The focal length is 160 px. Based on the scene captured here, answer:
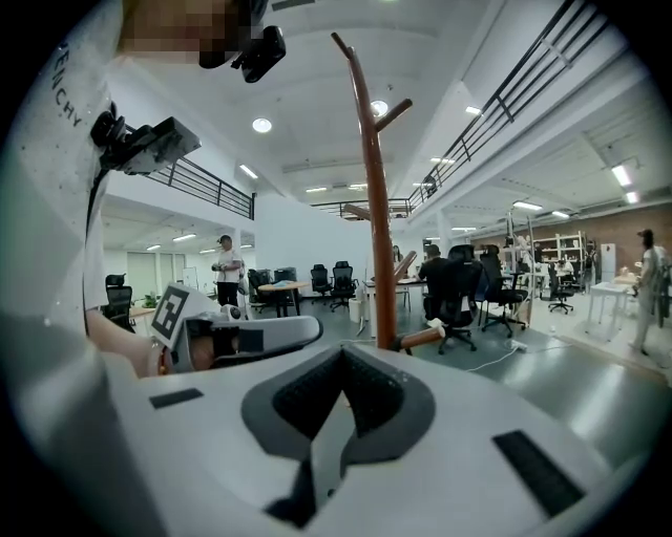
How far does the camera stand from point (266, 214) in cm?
531.3

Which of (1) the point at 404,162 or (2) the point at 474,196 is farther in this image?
(1) the point at 404,162

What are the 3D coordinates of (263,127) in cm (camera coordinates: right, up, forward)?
(-237.4, 426.8, 364.2)

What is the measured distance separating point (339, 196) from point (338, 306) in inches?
276.26

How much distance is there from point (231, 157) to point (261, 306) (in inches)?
224.67

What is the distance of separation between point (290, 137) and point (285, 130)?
44.2 cm

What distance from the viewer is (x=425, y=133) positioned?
412.7 cm

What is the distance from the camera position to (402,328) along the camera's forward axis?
236.5cm

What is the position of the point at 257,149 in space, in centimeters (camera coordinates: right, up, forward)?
(-337.9, 478.4, 518.2)

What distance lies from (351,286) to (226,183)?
5.12 m

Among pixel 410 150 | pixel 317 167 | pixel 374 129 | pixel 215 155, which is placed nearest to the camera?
pixel 374 129

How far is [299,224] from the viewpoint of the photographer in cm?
519.0

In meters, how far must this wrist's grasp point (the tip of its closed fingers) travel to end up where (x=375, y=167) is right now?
0.27

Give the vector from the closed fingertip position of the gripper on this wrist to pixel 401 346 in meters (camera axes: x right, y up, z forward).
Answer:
(0.103, -0.074, 0.117)

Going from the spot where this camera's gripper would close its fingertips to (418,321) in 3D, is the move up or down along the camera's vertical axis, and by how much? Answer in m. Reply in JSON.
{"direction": "down", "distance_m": 0.933}

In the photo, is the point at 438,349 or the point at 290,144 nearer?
the point at 438,349

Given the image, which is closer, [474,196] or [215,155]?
[474,196]

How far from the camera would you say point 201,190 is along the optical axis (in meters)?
3.25

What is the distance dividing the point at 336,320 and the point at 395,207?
5.60 meters

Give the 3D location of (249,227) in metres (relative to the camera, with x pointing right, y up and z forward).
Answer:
(-3.233, 1.388, 5.095)

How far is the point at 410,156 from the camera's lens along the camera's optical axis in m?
5.45

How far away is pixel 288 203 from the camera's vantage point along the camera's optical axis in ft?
17.23

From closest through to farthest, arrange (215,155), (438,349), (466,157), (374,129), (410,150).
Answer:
(374,129)
(438,349)
(466,157)
(215,155)
(410,150)

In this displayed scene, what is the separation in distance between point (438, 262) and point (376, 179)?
73.52 inches

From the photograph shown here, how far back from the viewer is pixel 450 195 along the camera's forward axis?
3.29 metres

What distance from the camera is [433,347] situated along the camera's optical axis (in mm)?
1692

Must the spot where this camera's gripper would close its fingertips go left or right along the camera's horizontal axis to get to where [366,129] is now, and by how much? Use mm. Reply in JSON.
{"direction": "right", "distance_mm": 58}
